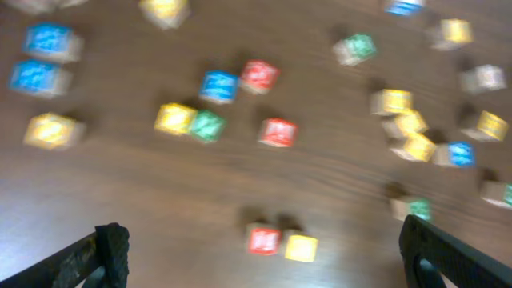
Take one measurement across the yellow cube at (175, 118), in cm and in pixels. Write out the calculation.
True span ≈ 3.6 cm
Edge pixels: (171, 132), (180, 104)
Span in pixels = √((180 - 171)² + (132 - 104)²) = 29 px
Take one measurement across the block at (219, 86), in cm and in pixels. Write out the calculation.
True span ≈ 3.9 cm
Edge pixels: (215, 101), (224, 72)
Span in pixels = √((224 - 215)² + (101 - 72)²) = 30 px
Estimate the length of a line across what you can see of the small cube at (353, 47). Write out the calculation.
True span ≈ 3.6 cm
Edge pixels: (349, 38), (360, 62)
Span in pixels = √((360 - 349)² + (62 - 38)²) = 26 px
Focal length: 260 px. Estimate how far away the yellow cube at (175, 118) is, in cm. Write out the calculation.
Depth = focal length × true span / span in pixels = 260 × 3.6 / 29 = 32.3 cm
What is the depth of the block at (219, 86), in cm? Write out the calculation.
Depth = focal length × true span / span in pixels = 260 × 3.9 / 30 = 33.8 cm
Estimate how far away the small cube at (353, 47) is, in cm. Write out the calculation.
Depth = focal length × true span / span in pixels = 260 × 3.6 / 26 = 36.0 cm
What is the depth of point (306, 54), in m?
0.375
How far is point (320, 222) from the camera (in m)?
0.367
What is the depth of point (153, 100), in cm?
33.7
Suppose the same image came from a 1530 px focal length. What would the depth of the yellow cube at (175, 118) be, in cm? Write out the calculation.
Depth = focal length × true span / span in pixels = 1530 × 3.6 / 29 = 189.9 cm
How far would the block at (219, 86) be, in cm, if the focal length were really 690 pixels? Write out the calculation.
Depth = focal length × true span / span in pixels = 690 × 3.9 / 30 = 89.7 cm
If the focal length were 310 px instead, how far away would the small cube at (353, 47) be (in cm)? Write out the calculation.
Depth = focal length × true span / span in pixels = 310 × 3.6 / 26 = 42.9 cm
